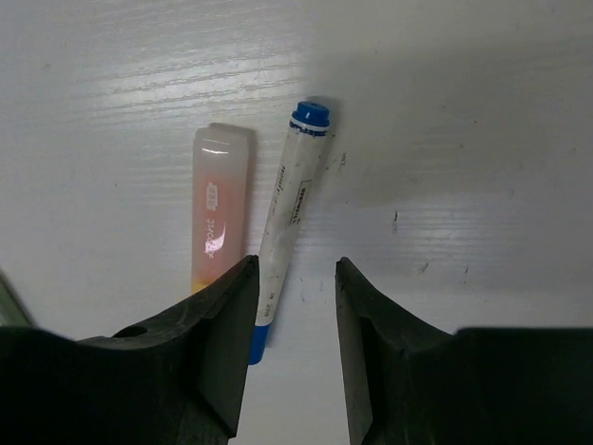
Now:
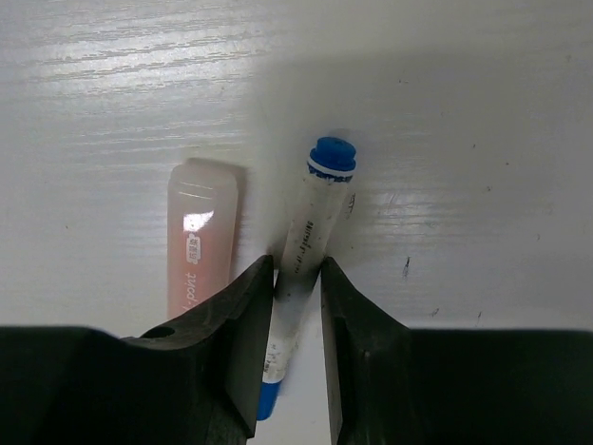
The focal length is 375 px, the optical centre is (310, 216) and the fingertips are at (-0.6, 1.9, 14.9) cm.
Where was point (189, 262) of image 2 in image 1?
[209, 209]
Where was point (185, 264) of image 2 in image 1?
[205, 211]
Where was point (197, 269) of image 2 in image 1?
[215, 215]
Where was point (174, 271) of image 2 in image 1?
[196, 217]
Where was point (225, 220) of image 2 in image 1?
[238, 172]
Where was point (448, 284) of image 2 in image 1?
[434, 239]
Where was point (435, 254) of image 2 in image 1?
[420, 209]
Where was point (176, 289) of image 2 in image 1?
[198, 234]
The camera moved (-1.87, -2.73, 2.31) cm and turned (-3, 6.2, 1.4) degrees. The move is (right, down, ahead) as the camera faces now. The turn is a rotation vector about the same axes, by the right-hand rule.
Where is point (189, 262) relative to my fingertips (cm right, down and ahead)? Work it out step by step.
In image 1: (209, 209)
Lens distortion: small
With the camera's turn undone = (209, 209) rotated by (3, -6.2, -1.4) degrees = (163, 192)
Shift in y = 192 − 262 = -70 px
Pixels from centre = 192 − 216 = -24 px
Depth = (focal length × move down − pixels from centre × move ahead) / shift = (375 × (-2.73) − (-24) × 2.31) / (-70) = (-1023.75 − (-55.44)) / (-70) = -968.31 / (-70) = 13.8 cm
Right of the camera = (x − centre x) × depth / focal length = (189 − 310) × 13.8 / 375 = -4.5 cm
Down from the camera = (y − centre y) × depth / focal length = (262 − 216) × 13.8 / 375 = 1.7 cm
From the fingertips = (right, down, depth) − fingertips = (-4.5, 1.7, 13.8) − (-0.6, 1.9, 14.9) = (-3.9, -0.2, -1.1) cm
Between the fingers? maybe
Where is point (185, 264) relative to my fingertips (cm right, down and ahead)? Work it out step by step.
In image 1: (205, 211)
Lens distortion: small
With the camera's turn undone = (205, 211) rotated by (3, -6.2, -1.4) degrees = (159, 194)
Shift in y = 194 − 264 = -70 px
Pixels from centre = 194 − 216 = -22 px
Depth = (focal length × move down − pixels from centre × move ahead) / shift = (375 × (-2.73) − (-22) × 2.31) / (-70) = (-1023.75 − (-50.82)) / (-70) = -972.93 / (-70) = 13.9 cm
Right of the camera = (x − centre x) × depth / focal length = (185 − 310) × 13.9 / 375 = -4.6 cm
Down from the camera = (y − centre y) × depth / focal length = (264 − 216) × 13.9 / 375 = 1.8 cm
From the fingertips = (right, down, depth) − fingertips = (-4.6, 1.8, 13.9) − (-0.6, 1.9, 14.9) = (-4.0, -0.1, -1.0) cm
Between the fingers? maybe
